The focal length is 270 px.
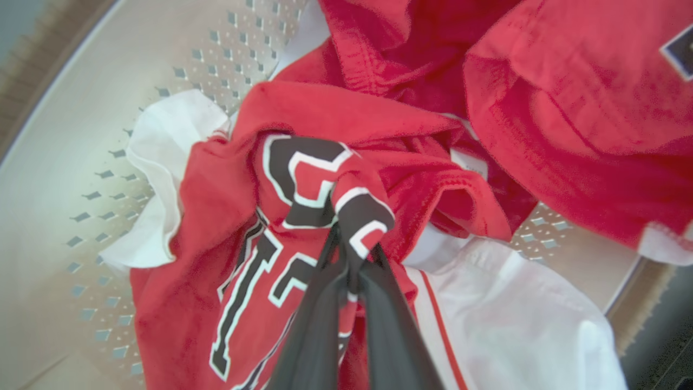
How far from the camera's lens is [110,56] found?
0.102 m

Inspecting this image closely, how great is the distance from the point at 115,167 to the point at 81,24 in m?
0.069

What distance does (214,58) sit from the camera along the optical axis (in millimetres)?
143

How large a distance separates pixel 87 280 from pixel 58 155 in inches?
2.93

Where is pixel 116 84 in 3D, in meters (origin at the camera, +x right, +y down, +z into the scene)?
(-0.101, -0.054, 0.111)

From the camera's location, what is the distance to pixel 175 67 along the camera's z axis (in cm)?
12.9

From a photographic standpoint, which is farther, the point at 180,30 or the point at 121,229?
the point at 121,229

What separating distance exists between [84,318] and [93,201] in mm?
62

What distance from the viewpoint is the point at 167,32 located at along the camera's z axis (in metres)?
0.113

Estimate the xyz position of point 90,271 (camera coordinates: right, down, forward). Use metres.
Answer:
(-0.145, 0.037, 0.142)

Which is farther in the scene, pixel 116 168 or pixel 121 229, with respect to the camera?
pixel 121 229

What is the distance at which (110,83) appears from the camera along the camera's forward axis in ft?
0.354

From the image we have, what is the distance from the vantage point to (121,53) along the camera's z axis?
4.09 inches

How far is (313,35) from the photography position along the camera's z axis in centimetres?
18.0

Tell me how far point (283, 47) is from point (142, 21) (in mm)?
94

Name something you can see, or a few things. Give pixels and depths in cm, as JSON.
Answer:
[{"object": "perforated basket", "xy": [80, 162], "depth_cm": 11.7}]

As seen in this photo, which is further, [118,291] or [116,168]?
[118,291]

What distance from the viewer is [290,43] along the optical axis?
7.12 inches
